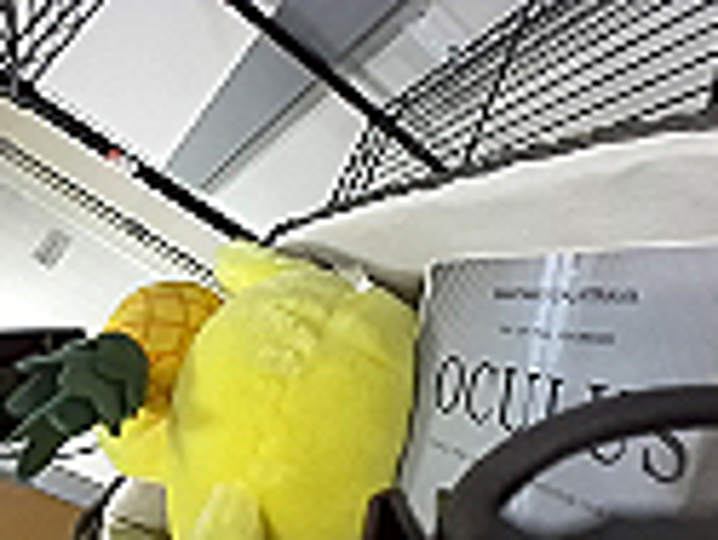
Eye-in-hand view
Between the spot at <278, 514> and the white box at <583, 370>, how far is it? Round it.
I'd say 0.17 m.
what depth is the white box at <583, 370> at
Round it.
It's roughly 0.21 m from the lens.
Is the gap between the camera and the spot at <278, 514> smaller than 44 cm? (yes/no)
Yes
